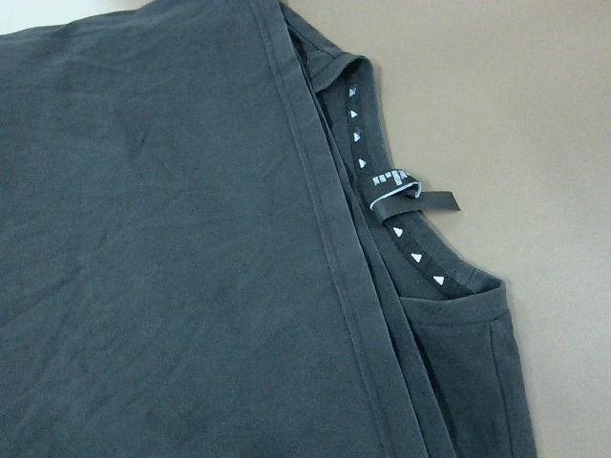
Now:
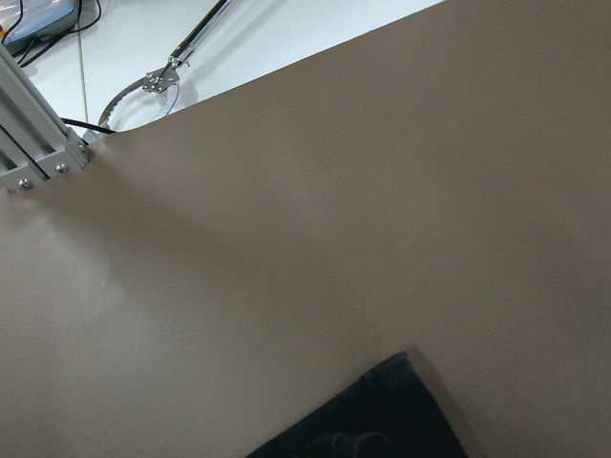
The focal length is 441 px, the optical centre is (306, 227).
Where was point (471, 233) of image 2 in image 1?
out of view
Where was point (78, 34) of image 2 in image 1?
out of view
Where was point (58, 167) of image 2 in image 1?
out of view
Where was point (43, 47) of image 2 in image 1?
out of view
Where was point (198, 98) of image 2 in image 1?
out of view
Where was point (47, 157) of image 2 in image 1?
out of view
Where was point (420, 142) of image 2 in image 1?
out of view
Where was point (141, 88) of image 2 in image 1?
out of view
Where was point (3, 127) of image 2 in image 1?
out of view
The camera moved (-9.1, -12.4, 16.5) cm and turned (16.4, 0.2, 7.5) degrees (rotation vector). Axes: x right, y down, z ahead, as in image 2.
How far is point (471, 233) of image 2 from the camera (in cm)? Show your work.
Match in image 1: out of view, so can't triangulate
Depth by eye ~ 27.0 cm
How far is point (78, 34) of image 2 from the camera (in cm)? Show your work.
Match in image 1: out of view, so can't triangulate
Depth by eye ~ 71.1 cm
